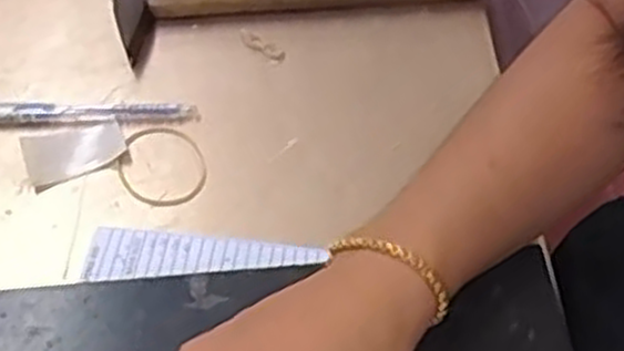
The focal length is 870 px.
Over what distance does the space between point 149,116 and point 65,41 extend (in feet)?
0.284

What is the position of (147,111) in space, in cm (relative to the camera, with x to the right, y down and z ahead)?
(-9.4, -3.7, 50.0)

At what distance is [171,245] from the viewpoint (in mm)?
450

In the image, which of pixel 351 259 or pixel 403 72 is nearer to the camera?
pixel 351 259

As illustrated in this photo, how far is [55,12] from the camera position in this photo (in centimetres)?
55.4

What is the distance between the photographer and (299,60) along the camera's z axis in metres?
0.528

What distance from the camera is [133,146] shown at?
0.488 metres

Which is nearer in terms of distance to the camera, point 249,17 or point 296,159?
point 296,159

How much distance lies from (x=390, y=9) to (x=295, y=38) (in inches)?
2.54

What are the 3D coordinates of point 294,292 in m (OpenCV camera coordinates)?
(-0.007, 0.044, 0.330)

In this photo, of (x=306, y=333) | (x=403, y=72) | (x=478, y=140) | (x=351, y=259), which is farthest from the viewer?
(x=403, y=72)

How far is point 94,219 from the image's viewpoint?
461mm

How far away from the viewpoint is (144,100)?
50.7cm

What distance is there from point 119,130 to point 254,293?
14.2cm

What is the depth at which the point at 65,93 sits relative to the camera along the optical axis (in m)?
0.511

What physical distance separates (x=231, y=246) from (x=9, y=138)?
0.145 meters

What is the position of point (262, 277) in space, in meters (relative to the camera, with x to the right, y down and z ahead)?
(-0.024, 0.048, 0.417)

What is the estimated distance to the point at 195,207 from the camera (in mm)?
464

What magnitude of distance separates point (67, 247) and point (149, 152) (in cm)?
7.1

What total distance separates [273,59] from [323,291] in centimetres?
23.5

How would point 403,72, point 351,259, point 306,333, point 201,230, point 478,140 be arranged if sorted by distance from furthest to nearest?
point 403,72 → point 201,230 → point 478,140 → point 351,259 → point 306,333

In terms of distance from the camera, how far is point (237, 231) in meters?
0.453

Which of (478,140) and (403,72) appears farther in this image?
(403,72)
